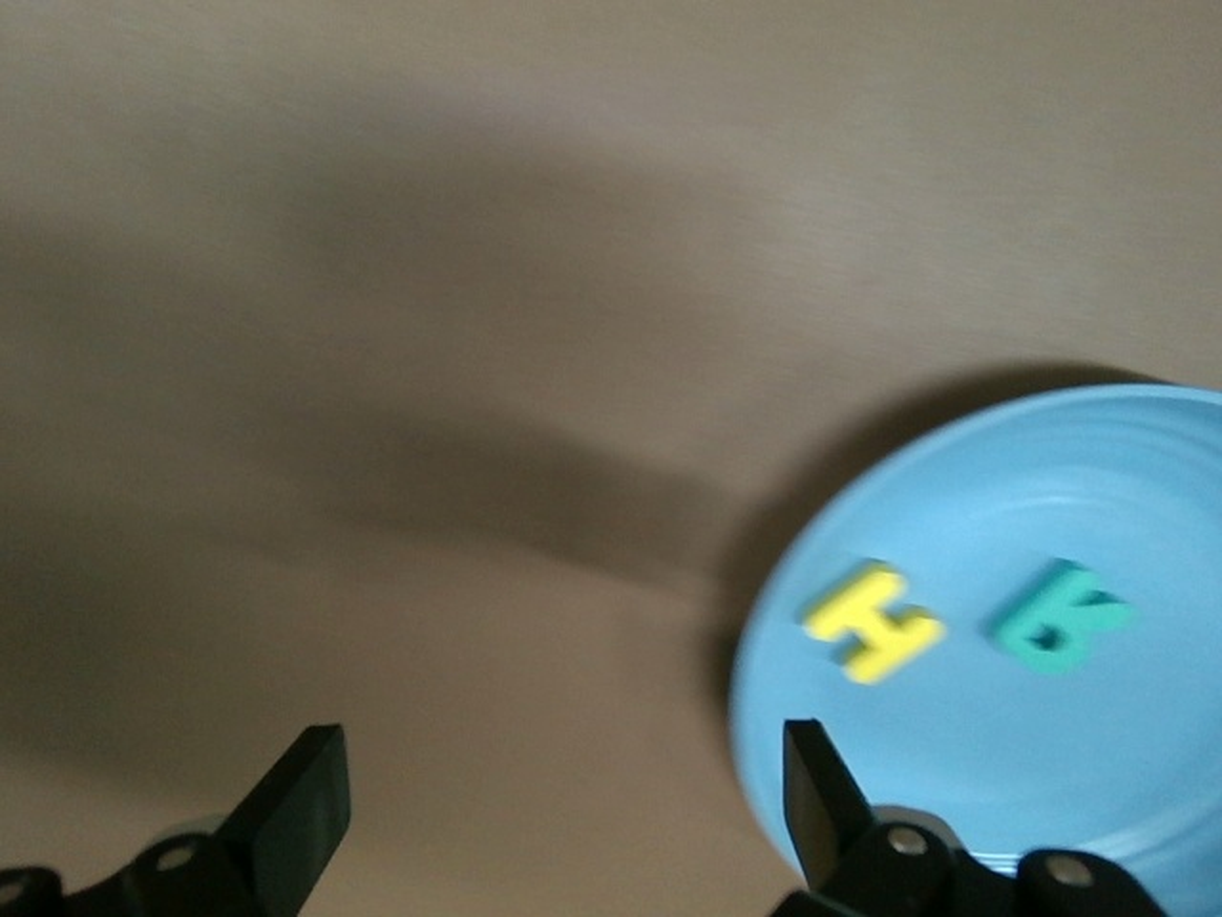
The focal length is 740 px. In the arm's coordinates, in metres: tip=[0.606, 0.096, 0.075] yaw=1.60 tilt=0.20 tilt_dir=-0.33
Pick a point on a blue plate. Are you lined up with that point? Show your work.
Blue plate: at (1146, 497)
Spot straight below the gripper: (595, 574)
Gap right in the image ≈ 0.165 m
Gap up in the image ≈ 0.028 m
Image right, in the arm's axes = (cos(yaw), sin(yaw)) = (cos(1.60), sin(1.60)) = (-0.029, 1.000)
Image up, in the arm's axes = (-sin(yaw), cos(yaw)) = (-1.000, -0.029)
Move = gap right × image right + gap up × image up = 0.165 × (-0.029, 1.000) + 0.028 × (-1.000, -0.029) = (-0.033, 0.164) m
Target = tip + move = (0.606, 0.096) + (-0.033, 0.164) = (0.573, 0.260) m
Distance to move = √((-0.033)² + 0.164²) = 0.167 m
Lined up (within 0.02 m)? 0.167 ≥ 0.02, so no
